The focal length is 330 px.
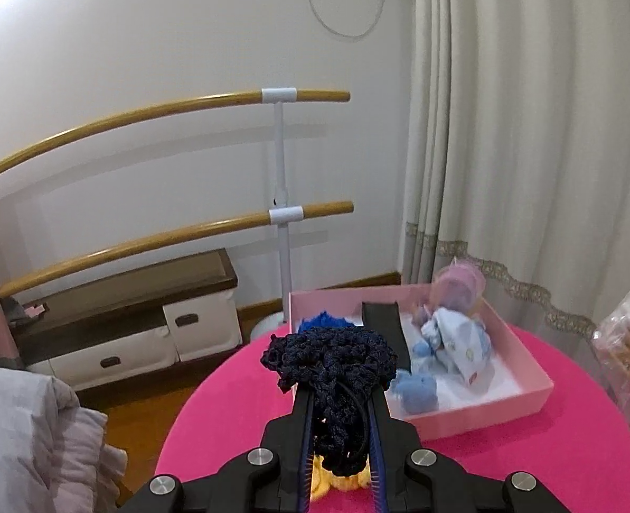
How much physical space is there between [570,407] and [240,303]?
1.615 meters

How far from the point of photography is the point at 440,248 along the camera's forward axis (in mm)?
1538

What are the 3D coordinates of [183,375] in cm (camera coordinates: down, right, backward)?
(53.3, -62.5, -141.1)

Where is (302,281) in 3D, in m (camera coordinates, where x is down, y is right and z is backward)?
(0.136, -0.068, -1.868)

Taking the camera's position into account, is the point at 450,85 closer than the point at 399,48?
Yes

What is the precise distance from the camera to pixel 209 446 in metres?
0.326

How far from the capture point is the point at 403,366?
39.1 centimetres

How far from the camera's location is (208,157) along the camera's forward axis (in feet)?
4.534

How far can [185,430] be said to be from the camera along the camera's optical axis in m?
0.345

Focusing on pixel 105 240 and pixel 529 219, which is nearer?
pixel 529 219

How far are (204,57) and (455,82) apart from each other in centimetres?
105.9

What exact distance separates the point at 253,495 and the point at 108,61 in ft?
5.164

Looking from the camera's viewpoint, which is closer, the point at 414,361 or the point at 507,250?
the point at 414,361

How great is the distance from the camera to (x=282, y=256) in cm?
141.8

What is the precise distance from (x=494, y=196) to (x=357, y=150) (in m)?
0.736

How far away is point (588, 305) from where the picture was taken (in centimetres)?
88.3

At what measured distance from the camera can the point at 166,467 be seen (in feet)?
0.967

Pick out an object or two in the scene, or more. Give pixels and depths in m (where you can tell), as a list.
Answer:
- pastel lilac ball (458, 284): 0.420 m
- navy knitted scrunchie (331, 358): 0.115 m
- pale pink box (490, 409): 0.297 m
- black strip (387, 327)
- pink table (556, 456): 0.261 m
